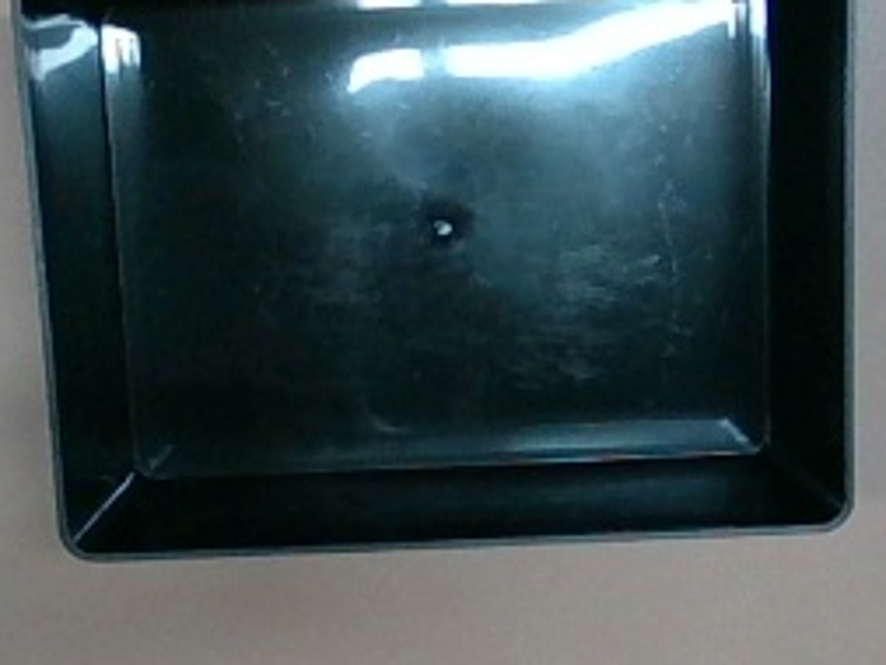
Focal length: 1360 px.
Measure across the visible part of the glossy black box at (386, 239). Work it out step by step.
True size ≈ 32.6 cm
Opposite edges: (40, 255), (845, 220)
Size in pixels = √((845 - 40)² + (255 - 220)²) = 806 px
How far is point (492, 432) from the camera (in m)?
0.645
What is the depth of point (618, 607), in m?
0.658
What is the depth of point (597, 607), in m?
0.659
